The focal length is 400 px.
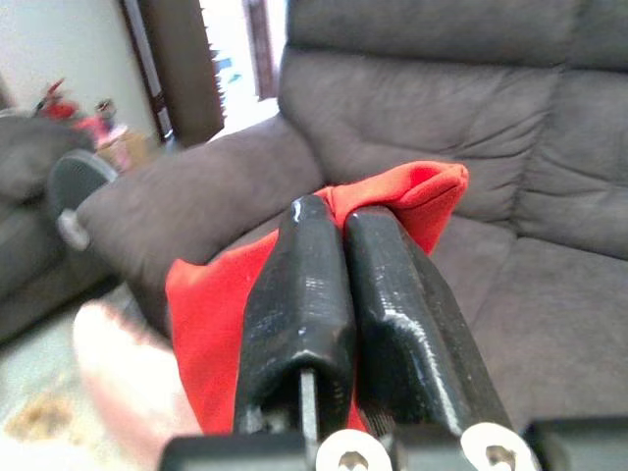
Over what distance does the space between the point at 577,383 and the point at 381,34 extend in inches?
29.23

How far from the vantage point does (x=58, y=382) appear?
1.058m

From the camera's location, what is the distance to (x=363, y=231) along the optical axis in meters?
0.071

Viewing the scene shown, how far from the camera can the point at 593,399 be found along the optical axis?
1.510 ft

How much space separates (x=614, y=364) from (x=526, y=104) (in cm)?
50.2

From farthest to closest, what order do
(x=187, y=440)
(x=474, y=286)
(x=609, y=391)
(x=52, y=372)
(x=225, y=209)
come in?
(x=52, y=372) → (x=225, y=209) → (x=474, y=286) → (x=609, y=391) → (x=187, y=440)

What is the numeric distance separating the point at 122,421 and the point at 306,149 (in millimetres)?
708

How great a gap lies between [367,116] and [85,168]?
68.6 cm

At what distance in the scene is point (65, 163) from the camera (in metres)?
0.969

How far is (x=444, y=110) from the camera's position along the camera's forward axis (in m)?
0.833

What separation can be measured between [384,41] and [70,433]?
1.172 metres

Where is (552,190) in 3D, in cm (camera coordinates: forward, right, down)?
(75.9, 46.2, -7.4)

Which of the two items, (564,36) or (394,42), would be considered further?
(394,42)

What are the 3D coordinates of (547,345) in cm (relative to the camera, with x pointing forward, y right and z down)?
(52.7, 31.4, 15.9)

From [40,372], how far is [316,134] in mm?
1004

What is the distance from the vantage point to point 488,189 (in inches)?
32.30

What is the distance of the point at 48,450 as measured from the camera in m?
0.902

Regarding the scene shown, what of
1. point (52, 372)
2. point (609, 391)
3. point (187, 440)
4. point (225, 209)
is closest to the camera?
point (187, 440)

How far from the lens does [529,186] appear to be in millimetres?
788

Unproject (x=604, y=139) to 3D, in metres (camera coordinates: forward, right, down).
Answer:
(0.694, 0.515, -0.158)

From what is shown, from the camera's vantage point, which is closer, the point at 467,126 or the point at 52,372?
the point at 467,126

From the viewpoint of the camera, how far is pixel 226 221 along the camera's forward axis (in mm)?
801

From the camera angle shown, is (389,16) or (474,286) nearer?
(474,286)
